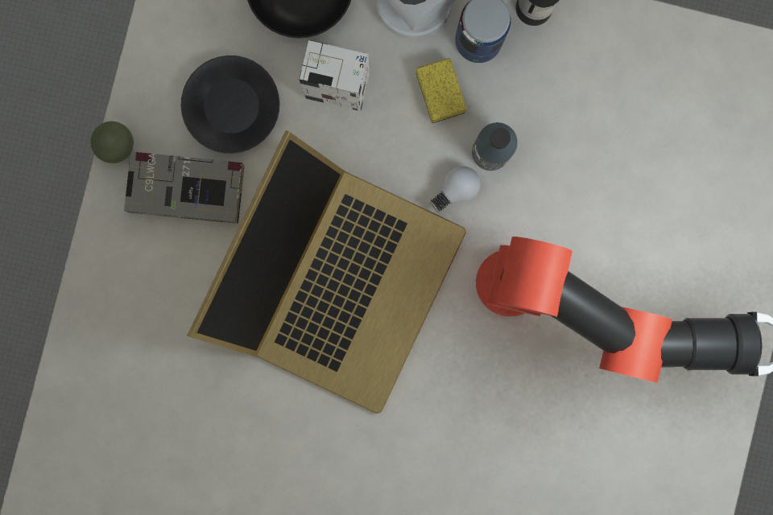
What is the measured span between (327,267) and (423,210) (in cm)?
17.9

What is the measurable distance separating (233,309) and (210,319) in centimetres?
5.4

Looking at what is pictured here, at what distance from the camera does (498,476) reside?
6.091 feet

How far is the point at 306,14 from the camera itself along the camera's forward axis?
188.4cm

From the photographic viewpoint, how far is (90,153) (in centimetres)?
250.8

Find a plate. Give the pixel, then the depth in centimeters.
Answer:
(230, 104), 187.8 centimeters

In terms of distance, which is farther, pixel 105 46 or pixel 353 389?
pixel 105 46

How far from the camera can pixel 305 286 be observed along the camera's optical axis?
185.6 centimetres

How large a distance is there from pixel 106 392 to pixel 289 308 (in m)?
0.32

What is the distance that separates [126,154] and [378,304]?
0.46 metres

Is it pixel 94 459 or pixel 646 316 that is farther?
pixel 94 459

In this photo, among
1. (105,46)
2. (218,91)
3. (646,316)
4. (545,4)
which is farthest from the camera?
(105,46)

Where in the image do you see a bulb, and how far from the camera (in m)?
(457, 187), 1.823 m

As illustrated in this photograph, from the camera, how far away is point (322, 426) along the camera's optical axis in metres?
1.86

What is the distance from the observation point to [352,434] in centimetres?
185.9

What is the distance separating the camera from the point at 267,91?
1870mm

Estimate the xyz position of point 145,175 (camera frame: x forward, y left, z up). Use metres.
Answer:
(1.840, 0.382, 0.131)

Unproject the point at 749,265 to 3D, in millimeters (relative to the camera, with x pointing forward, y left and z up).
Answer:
(1873, -585, -12)

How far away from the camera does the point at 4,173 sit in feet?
8.22
